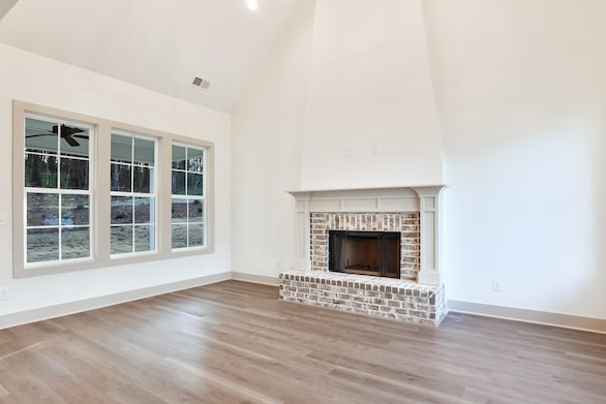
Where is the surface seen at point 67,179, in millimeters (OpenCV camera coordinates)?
(-2853, -276, 4226)

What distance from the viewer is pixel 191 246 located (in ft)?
18.7

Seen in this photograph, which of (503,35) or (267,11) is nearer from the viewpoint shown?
(503,35)

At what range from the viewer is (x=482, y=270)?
13.0 feet

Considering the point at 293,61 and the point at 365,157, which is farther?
the point at 293,61

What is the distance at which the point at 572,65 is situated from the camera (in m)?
3.49

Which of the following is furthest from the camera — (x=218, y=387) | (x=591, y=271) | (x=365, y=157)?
(x=365, y=157)

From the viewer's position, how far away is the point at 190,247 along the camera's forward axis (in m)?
5.66

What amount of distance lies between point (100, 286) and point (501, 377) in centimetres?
439

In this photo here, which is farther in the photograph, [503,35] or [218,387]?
[503,35]

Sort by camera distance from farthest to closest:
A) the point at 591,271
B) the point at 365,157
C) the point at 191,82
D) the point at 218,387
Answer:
the point at 191,82, the point at 365,157, the point at 591,271, the point at 218,387

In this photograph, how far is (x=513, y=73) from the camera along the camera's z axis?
376 cm

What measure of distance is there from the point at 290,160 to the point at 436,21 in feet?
8.70

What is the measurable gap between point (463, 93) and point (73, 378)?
4559mm

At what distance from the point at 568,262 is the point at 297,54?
433 cm

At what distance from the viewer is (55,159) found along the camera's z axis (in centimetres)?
413

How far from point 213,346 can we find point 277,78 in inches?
161

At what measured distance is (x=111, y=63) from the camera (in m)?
4.38

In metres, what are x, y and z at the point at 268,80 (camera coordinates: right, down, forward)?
(-0.56, -1.98, 5.67)

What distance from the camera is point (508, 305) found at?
12.6 feet

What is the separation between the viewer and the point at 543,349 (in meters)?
3.01

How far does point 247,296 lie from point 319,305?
1.09 metres

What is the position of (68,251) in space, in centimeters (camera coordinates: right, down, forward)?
(-285, 60, 424)
